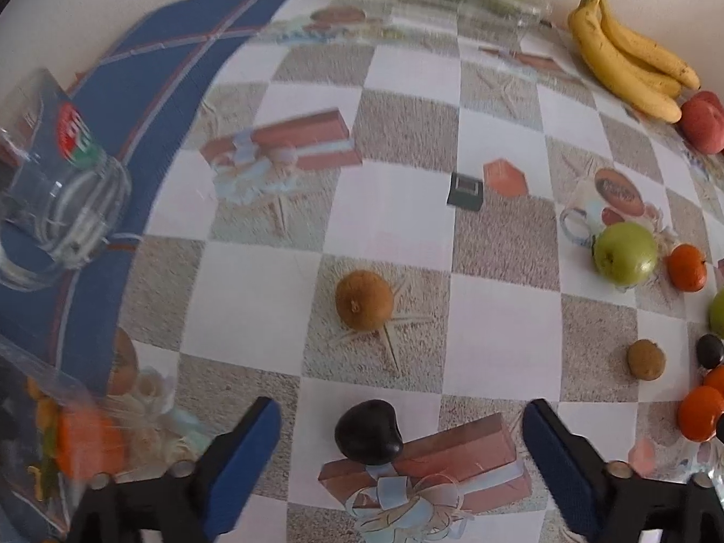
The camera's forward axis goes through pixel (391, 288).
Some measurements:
<question>Estimate where the brown kiwi is relative to the camera in 3D, returning x, y, z in centimeters with axes x right, y down, z forward.</question>
<answer>(-1.4, -0.3, 13.6)</answer>
<question>Assuming the axes x right, y down, z forward, what is the location of the dark plum in centimeters relative to the camera?</question>
<answer>(-1.2, 5.0, 12.4)</answer>
